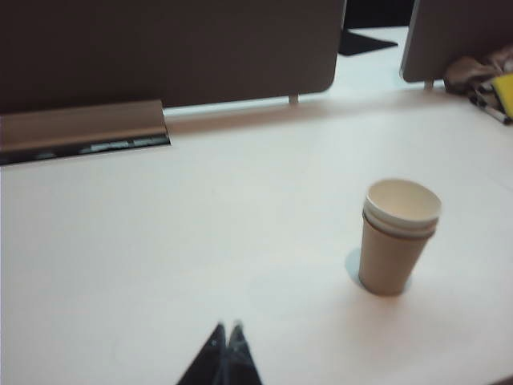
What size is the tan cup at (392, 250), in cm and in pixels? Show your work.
Actual size ≈ 12.9 cm
Edge pixels: (382, 294), (408, 182)
Apparent size = √((408 - 382)² + (294 - 182)²) = 115 px
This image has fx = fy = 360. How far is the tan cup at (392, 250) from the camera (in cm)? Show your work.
Depth = focal length × actual size / apparent size = 360 × 12.9 / 115 = 40.4 cm
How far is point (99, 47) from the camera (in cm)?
67.3
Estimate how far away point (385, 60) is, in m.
1.197
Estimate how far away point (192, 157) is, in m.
0.663
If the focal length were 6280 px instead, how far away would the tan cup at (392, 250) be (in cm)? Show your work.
Depth = focal length × actual size / apparent size = 6280 × 12.9 / 115 = 704.5 cm
